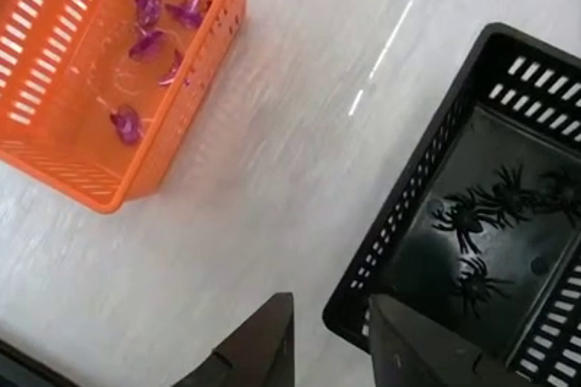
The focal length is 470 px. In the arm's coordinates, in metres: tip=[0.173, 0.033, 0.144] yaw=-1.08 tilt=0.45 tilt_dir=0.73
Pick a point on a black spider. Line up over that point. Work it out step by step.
Black spider: at (477, 288)
Going straight down, the gripper lands at: (339, 295)
Error right in the image ≈ 0.072 m
Error up in the image ≈ 0.003 m
Image right, in the arm's axes = (cos(yaw), sin(yaw)) = (cos(-1.08), sin(-1.08)) = (0.471, -0.882)
Image up, in the arm's axes = (-sin(yaw), cos(yaw)) = (0.882, 0.471)
Move = error right × image right + error up × image up = 0.072 × (0.471, -0.882) + 0.003 × (0.882, 0.471) = (0.037, -0.062) m
Target = tip + move = (0.173, 0.033) + (0.037, -0.062) = (0.210, -0.029) m
Distance to move = √(0.037² + (-0.062)²) = 0.072 m
Lined up before the move (within 0.02 m)? 0.072 ≥ 0.02, so no
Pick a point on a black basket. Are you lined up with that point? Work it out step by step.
Black basket: at (573, 163)
Going straight down, the gripper lands at: (339, 295)
Error right in the image ≈ 0.122 m
Error up in the image ≈ 0.067 m
Image right, in the arm's axes = (cos(yaw), sin(yaw)) = (cos(-1.08), sin(-1.08)) = (0.471, -0.882)
Image up, in the arm's axes = (-sin(yaw), cos(yaw)) = (0.882, 0.471)
Move = error right × image right + error up × image up = 0.122 × (0.471, -0.882) + 0.067 × (0.882, 0.471) = (0.117, -0.076) m
Target = tip + move = (0.173, 0.033) + (0.117, -0.076) = (0.290, -0.043) m
Distance to move = √(0.117² + (-0.076)²) = 0.140 m
Lined up (within 0.02 m)? 0.140 ≥ 0.02, so no
